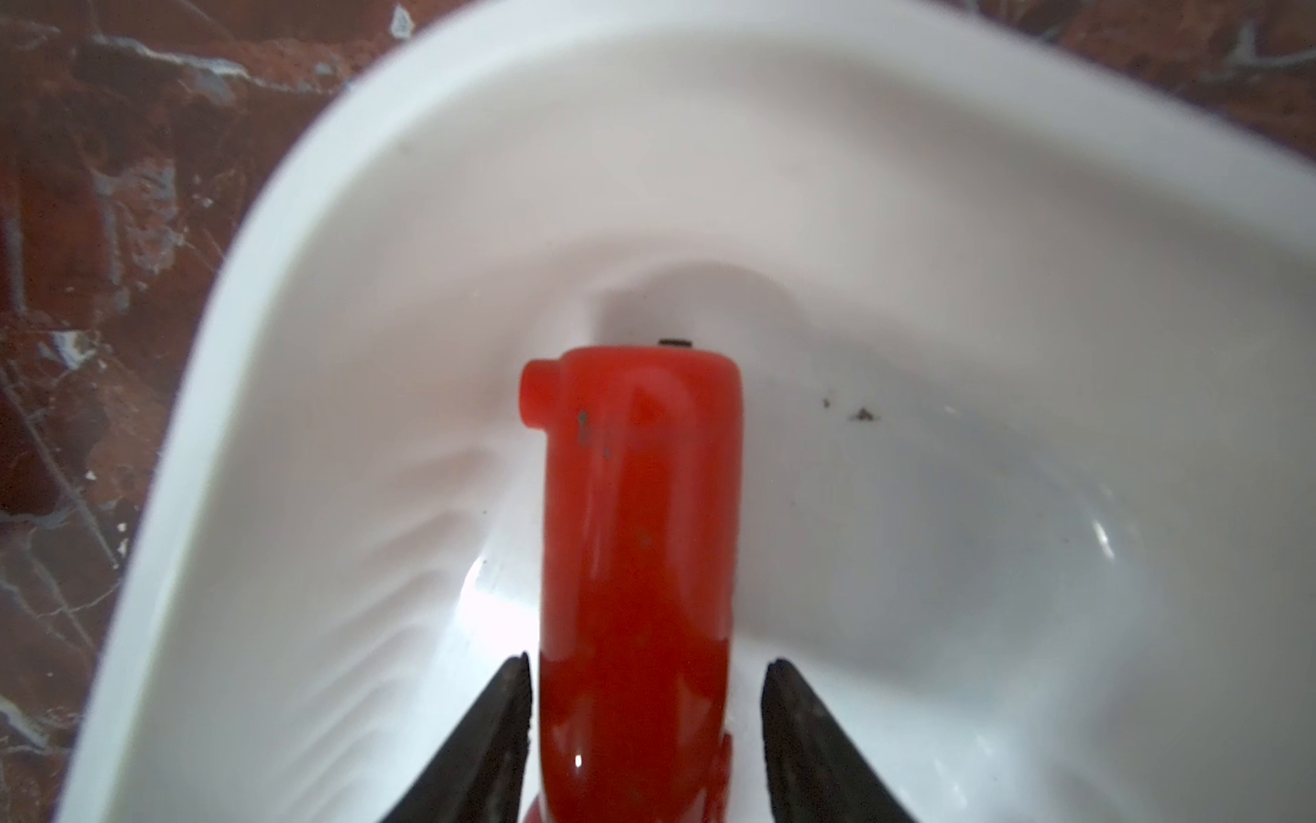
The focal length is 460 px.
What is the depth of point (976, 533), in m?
0.100
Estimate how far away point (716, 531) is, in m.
0.075
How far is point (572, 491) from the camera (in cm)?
7.4
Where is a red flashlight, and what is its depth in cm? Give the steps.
Position in the image: (639, 533)
Opposite edges: (542, 584), (734, 584)
Size in the image = 734 - 542 = 192 px
Real size ≈ 3.3 cm
Depth = focal length × real size / size in the image = 460 × 3.3 / 192 = 7.9 cm
